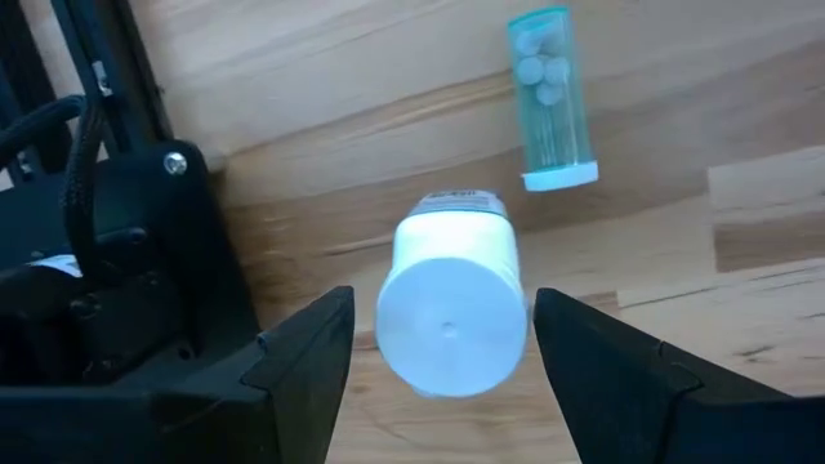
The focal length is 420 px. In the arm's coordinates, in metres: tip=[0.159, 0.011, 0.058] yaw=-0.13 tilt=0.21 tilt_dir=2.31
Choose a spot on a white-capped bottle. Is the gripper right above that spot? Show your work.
White-capped bottle: pixel (451, 309)
Spot straight below the gripper: (453, 308)
Gap right in the picture ≈ 0.000 m
Gap up in the picture ≈ 0.006 m
Picture right, in the arm's axes = (cos(yaw), sin(yaw)) = (cos(-0.13), sin(-0.13)) = (0.992, -0.130)
Picture up, in the arm's axes = (-sin(yaw), cos(yaw)) = (0.130, 0.992)
Move = gap right × picture right + gap up × picture up = 0.000 × (0.992, -0.130) + 0.006 × (0.130, 0.992) = (0.001, 0.006) m
Target = tip + move = (0.159, 0.011) + (0.001, 0.006) = (0.160, 0.017) m
Length of the move = √(0.001² + 0.006²) = 0.006 m
Lined up (within 0.02 m)? 0.006 < 0.02, so yes
